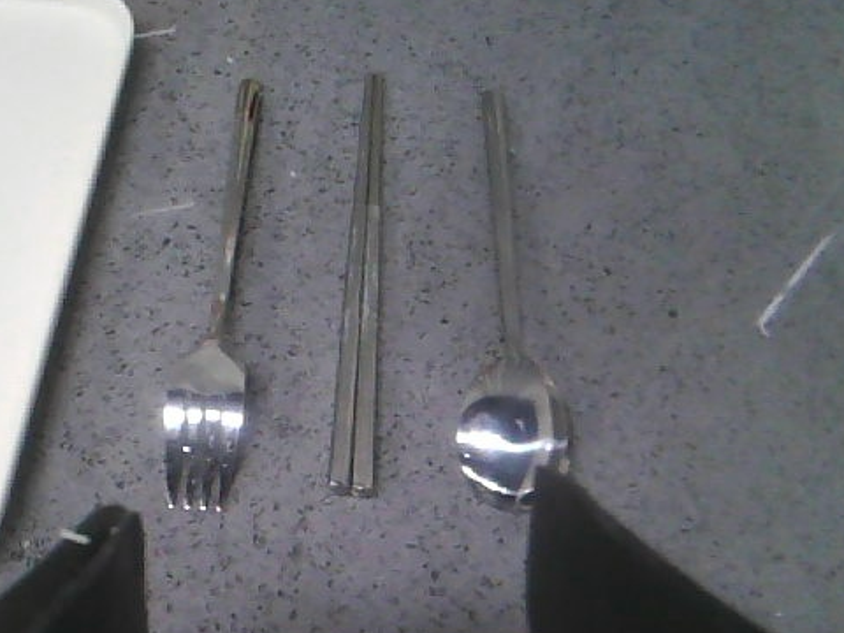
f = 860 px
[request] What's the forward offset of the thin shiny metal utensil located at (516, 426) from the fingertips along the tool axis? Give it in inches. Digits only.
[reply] 5.8
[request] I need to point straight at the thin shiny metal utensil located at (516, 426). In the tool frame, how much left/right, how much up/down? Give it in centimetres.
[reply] 5.6 right, then 5.5 down
